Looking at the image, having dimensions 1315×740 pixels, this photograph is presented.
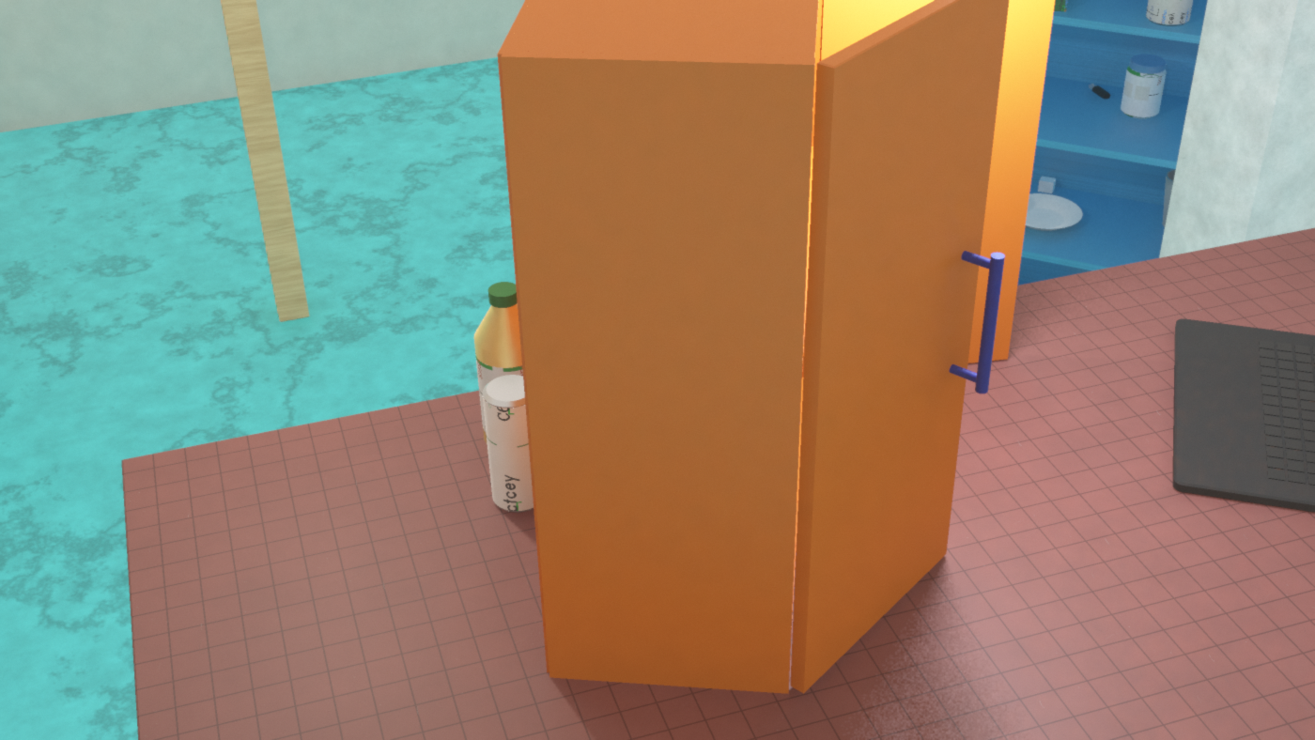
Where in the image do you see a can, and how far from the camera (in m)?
(508, 443), 1.461 m

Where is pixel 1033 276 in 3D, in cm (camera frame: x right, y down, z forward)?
(82.6, -20.5, 335.5)

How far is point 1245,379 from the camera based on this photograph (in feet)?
5.45

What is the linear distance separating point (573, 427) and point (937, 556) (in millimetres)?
437

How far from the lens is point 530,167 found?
1.05 m

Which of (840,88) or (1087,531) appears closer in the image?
(840,88)

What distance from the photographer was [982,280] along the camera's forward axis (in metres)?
1.66

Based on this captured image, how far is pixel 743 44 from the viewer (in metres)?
1.02

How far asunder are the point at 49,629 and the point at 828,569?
5.662 ft

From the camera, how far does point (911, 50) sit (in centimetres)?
105.5

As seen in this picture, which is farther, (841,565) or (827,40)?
(827,40)

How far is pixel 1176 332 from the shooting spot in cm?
174.6

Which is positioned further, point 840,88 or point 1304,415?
point 1304,415

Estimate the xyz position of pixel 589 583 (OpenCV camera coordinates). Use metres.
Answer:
(-0.056, 0.176, 1.258)

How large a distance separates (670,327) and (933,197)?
0.23 metres

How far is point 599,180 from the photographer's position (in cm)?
105.1

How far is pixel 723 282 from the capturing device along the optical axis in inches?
42.70

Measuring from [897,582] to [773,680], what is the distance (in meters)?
0.16
